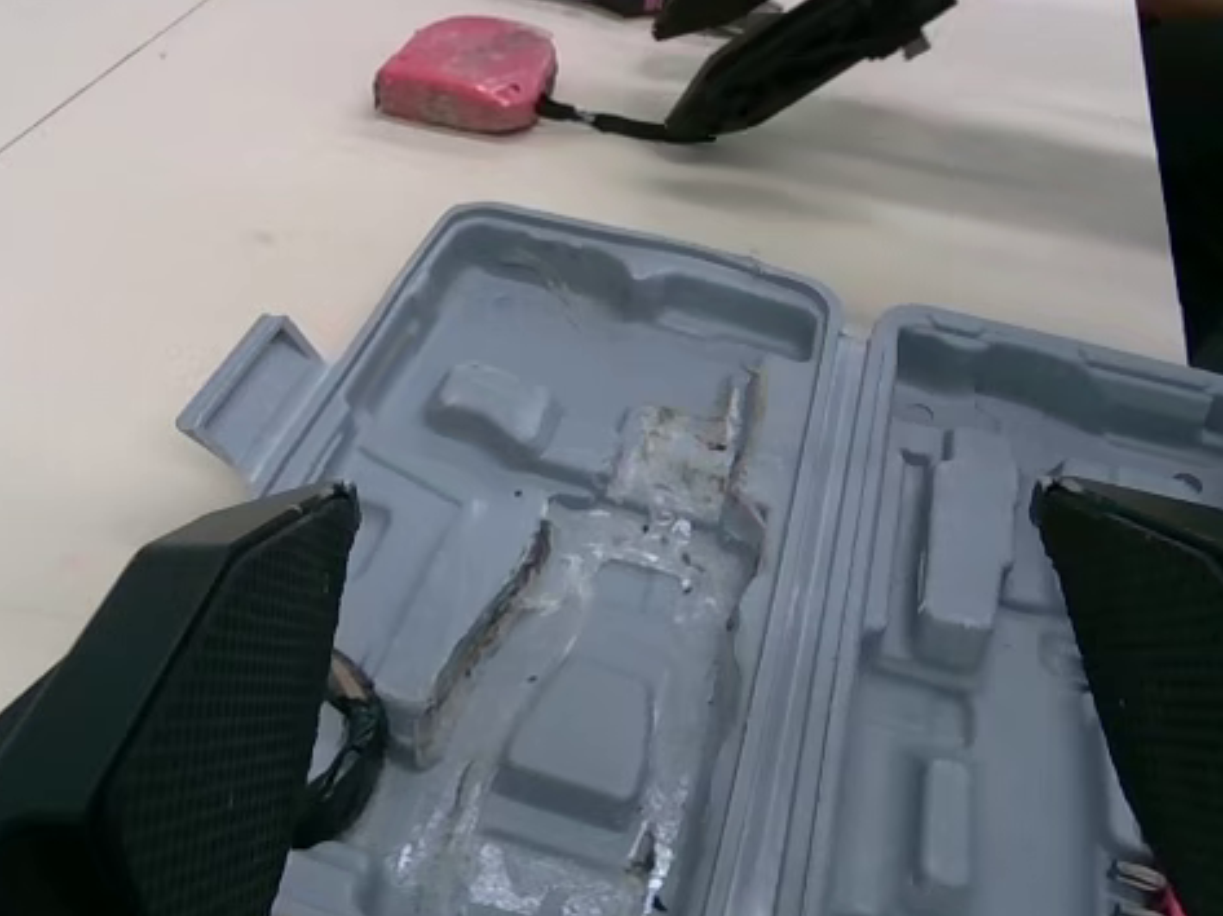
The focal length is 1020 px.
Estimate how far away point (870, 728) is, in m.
0.205
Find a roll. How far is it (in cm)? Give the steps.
Position in the image: (345, 754)
Edge pixels: (330, 838), (365, 677)
Apparent span = √((365 - 330)² + (838 - 677)²) = 165 px
True span ≈ 3.0 cm
Distance = focal length · true span / apparent span = 1020 · 3.0 / 165 = 18.5 cm
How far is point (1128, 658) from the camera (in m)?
0.084
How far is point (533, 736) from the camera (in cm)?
20.3
